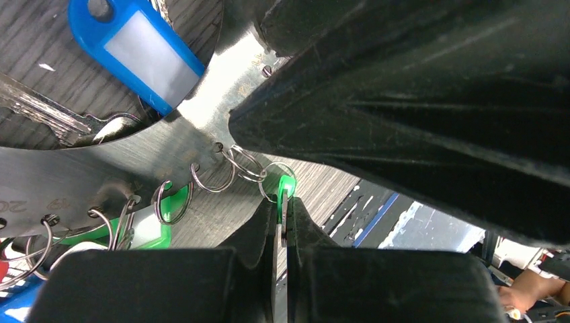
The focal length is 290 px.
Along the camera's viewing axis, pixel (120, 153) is 9 centimeters out.
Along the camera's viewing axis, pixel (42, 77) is 8 centimeters out.
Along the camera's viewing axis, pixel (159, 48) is 9 centimeters out.
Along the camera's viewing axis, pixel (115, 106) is 9 centimeters out.
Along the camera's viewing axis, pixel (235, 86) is 11 centimeters out.
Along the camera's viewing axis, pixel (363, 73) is 4 centimeters out.
